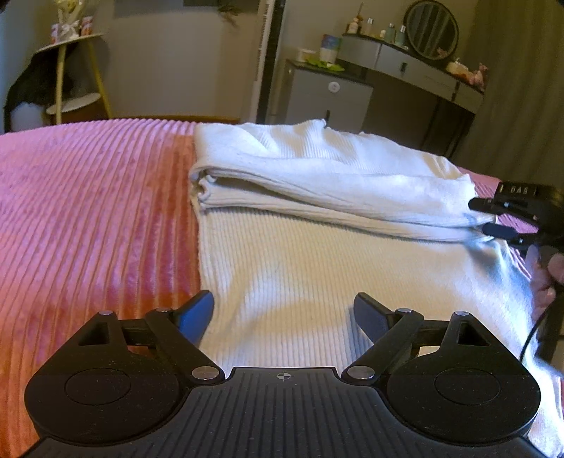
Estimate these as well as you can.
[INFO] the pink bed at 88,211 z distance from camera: 6.9 inches.
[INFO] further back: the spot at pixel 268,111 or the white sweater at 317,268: The spot at pixel 268,111.
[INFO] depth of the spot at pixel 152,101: 54.9 inches.
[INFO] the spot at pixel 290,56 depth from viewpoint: 48.6 inches.
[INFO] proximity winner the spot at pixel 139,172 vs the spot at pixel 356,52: The spot at pixel 139,172.
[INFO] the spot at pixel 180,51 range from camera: 47.6 inches.
